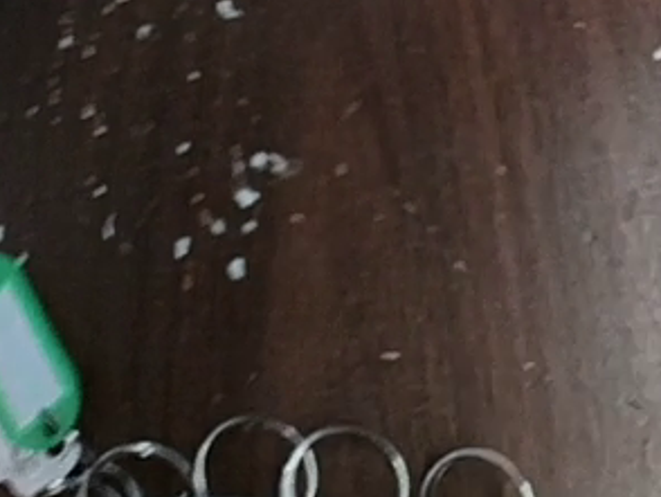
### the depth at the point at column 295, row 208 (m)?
0.153

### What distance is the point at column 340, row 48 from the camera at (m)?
0.160

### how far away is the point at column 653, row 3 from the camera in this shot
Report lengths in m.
0.148

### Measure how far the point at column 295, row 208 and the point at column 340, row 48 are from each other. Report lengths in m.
0.037

